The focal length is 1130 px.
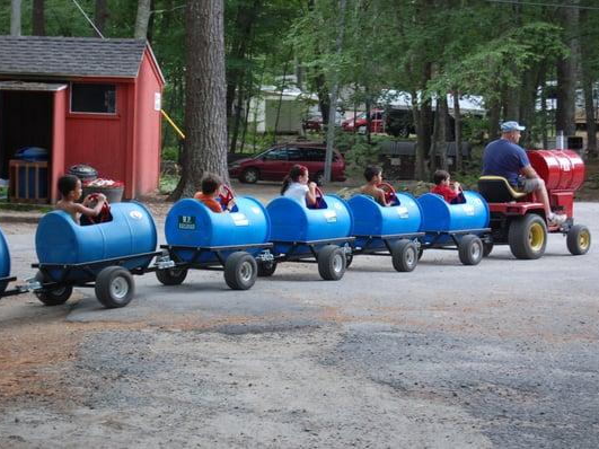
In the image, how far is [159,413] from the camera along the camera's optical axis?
691cm

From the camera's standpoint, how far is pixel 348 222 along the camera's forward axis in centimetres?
1429

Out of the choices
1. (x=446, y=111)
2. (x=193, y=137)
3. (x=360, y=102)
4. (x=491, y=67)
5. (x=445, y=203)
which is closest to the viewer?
(x=445, y=203)

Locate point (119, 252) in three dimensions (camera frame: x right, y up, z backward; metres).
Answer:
(-1.86, -0.28, -11.69)

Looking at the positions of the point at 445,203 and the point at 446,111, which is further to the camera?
the point at 446,111

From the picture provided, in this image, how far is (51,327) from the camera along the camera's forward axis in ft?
33.6

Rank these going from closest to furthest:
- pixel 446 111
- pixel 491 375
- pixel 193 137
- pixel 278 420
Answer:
pixel 278 420
pixel 491 375
pixel 193 137
pixel 446 111

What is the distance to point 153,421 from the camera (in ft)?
22.1

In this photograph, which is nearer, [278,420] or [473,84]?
[278,420]

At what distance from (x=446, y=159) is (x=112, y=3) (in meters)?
17.5

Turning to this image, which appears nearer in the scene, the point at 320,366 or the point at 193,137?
the point at 320,366

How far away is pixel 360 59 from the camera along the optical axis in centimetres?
3361

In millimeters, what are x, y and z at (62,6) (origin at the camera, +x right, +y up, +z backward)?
(-9307, 8577, -44588)

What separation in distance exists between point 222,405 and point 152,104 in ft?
70.5

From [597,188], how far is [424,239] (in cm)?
1906

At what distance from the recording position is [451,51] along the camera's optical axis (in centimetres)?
3089

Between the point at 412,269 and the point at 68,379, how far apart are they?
308 inches

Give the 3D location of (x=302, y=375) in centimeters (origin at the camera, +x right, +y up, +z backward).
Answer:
(2, -106, -800)

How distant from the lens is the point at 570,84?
116ft

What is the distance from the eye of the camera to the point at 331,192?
32585mm

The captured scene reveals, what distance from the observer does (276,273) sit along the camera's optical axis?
584 inches

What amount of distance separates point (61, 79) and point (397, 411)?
18772 millimetres

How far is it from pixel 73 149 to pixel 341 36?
11690 millimetres
